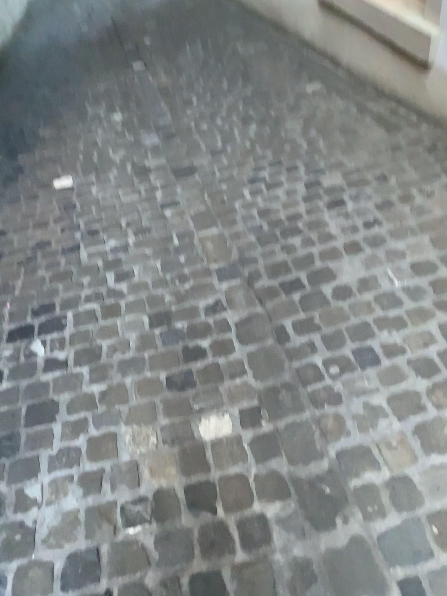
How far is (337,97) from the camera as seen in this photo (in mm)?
2996

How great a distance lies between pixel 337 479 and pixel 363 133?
1.93 m

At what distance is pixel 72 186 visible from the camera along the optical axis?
109 inches

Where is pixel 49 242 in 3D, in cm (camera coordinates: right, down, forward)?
(-82, -23, 234)

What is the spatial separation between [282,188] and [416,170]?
61 centimetres

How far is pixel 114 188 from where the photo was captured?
2.67m

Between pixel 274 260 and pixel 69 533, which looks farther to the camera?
pixel 274 260

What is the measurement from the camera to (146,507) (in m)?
1.27

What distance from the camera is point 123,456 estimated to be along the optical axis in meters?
1.38

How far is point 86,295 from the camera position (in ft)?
6.46

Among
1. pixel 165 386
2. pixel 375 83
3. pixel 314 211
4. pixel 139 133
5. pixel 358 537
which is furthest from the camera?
pixel 139 133

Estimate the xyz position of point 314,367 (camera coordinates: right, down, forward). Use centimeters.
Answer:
(28, 24, 153)

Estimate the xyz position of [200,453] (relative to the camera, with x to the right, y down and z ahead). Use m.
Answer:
(-0.06, 0.45, 1.36)

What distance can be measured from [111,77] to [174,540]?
160 inches

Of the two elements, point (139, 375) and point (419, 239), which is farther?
point (419, 239)

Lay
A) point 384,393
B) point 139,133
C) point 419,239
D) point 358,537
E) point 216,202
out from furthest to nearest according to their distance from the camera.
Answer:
point 139,133 → point 216,202 → point 419,239 → point 384,393 → point 358,537

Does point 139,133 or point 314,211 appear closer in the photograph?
point 314,211

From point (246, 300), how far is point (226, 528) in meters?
0.82

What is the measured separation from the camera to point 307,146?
261cm

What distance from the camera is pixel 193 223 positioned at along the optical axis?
7.45 ft

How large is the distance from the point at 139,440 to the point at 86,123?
9.04 feet

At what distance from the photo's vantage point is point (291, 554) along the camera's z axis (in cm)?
116

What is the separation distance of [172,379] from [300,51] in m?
3.20
